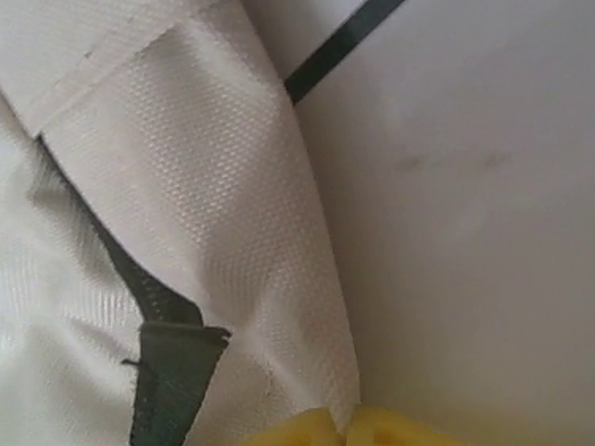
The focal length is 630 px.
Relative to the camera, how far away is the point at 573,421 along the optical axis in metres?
0.081

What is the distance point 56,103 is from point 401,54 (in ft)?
0.184

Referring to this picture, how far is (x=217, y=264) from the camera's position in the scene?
0.302 ft

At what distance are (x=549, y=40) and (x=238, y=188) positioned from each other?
0.147 feet

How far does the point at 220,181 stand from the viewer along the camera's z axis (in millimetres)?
89

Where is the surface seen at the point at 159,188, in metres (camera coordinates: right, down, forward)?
(-0.020, -0.005, 0.093)

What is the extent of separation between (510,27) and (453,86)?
10 mm

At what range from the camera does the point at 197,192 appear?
0.090 m

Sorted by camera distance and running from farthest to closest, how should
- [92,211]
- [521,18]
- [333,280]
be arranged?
[92,211] → [333,280] → [521,18]

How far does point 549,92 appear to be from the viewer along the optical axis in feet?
0.236

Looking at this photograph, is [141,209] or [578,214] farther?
[141,209]

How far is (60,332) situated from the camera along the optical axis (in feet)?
0.426

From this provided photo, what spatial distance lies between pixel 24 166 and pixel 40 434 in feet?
0.202

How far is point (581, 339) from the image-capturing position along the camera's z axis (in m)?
0.077

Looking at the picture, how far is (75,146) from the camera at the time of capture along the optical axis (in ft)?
0.339

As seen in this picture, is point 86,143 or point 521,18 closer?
point 521,18

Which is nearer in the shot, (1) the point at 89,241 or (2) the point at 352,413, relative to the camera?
(2) the point at 352,413

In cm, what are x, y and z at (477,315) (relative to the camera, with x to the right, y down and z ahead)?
(2.5, 1.3, 8.6)

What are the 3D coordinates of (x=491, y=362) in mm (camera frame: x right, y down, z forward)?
(27, 20, 87)

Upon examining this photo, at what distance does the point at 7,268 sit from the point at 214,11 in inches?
2.96

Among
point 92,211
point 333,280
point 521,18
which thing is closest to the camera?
point 521,18

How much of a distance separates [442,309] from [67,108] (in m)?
0.066

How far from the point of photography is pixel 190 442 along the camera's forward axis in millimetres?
115
